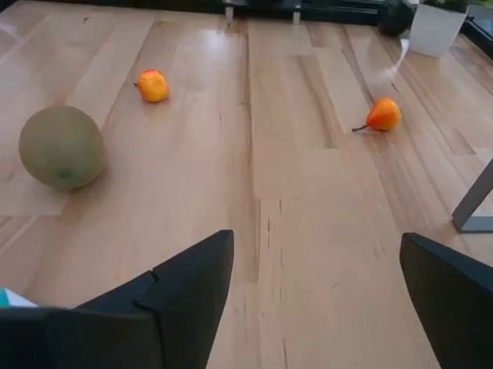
You're trying to reach the fruit located at (62,142). Move left or right? left
Teleop check: in the wrist view, should I jog up or down to line up with the fruit located at (62,142), and how far? In cm, please. up: 0.4 cm
How far is the fruit located at (62,142) in front of your fingers, counting only the gripper's forward direction? In cm, please. about 12.8 cm
